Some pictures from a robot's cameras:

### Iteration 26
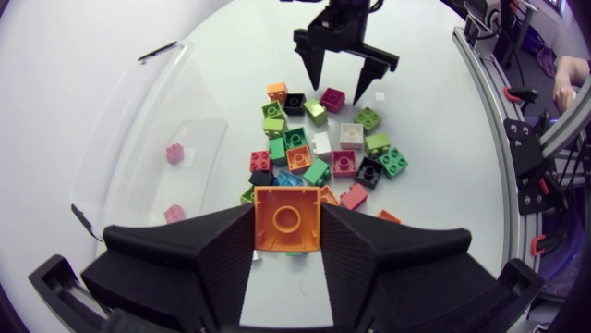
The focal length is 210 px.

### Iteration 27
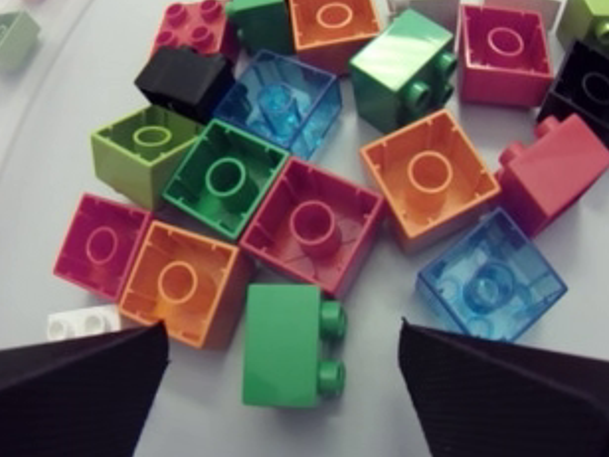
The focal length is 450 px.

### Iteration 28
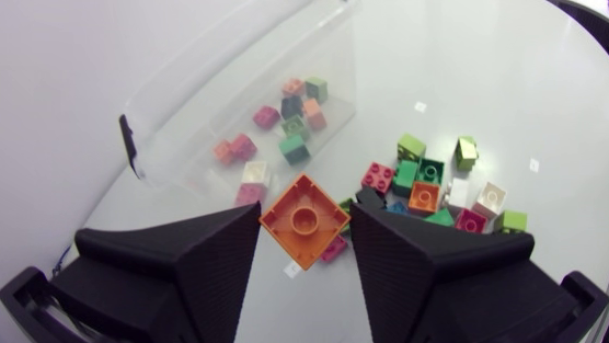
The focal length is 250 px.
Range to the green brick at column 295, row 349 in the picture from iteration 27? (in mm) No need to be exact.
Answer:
109
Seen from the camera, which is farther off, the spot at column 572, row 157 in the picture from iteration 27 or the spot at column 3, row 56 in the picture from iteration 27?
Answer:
spot at column 3, row 56 in the picture from iteration 27
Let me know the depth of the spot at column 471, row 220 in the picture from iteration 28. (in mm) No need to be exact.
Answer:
216
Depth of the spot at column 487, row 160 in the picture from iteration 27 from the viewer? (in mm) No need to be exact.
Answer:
147
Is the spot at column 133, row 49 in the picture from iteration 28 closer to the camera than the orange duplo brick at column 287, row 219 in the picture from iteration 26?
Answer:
no
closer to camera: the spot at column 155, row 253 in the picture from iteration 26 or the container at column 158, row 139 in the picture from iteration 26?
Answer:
spot at column 155, row 253 in the picture from iteration 26
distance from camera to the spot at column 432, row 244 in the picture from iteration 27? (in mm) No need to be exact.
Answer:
138
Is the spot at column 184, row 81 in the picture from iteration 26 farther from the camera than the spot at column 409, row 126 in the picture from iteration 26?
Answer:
no
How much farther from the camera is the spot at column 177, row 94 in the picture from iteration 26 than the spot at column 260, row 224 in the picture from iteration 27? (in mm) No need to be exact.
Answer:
109
